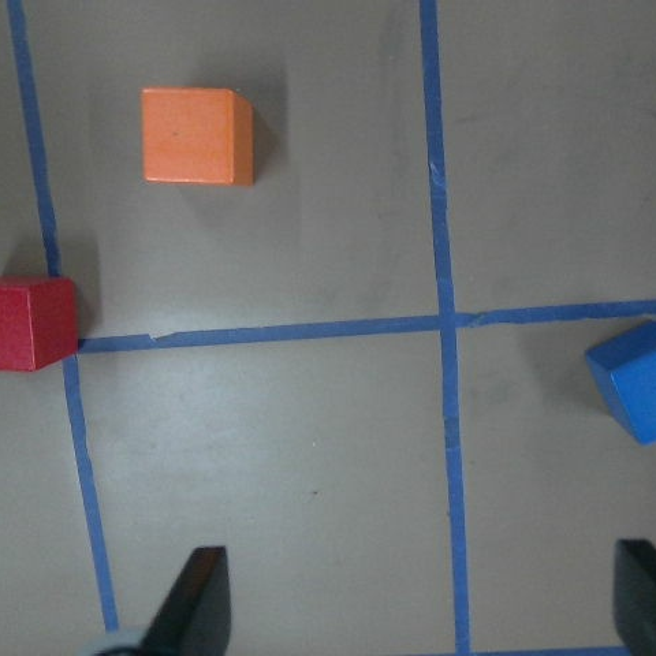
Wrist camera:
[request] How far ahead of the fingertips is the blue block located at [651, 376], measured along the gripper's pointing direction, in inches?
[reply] Around 7.5in.
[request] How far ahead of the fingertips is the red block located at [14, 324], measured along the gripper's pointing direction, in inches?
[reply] Around 8.0in.
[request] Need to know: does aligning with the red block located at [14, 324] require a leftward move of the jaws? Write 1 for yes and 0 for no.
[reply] 1
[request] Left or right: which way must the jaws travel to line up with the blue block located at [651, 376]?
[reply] Right.
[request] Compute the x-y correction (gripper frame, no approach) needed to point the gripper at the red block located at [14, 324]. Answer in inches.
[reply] 8.4in to the left / 1.5in up.
